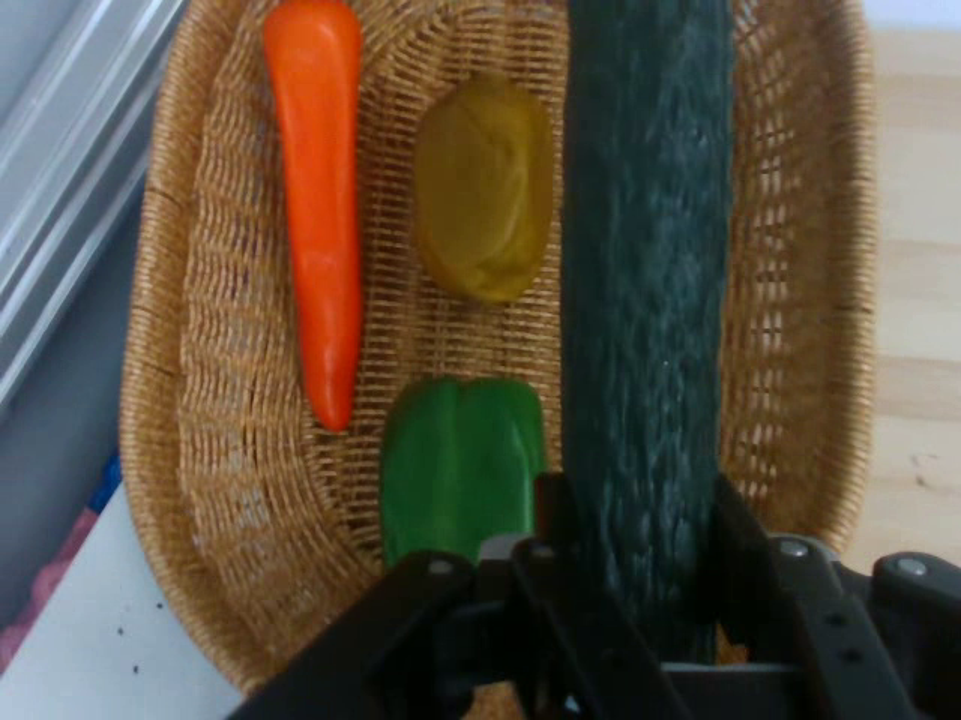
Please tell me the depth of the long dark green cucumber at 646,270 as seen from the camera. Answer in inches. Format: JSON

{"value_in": 5.8}

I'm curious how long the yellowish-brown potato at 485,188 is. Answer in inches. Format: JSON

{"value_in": 3.6}

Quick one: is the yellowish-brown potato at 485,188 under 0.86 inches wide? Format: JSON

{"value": false}

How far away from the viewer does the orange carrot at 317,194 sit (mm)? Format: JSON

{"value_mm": 366}

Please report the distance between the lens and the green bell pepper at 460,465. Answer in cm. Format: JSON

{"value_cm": 32.6}

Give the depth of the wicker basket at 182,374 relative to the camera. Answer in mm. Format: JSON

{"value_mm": 367}

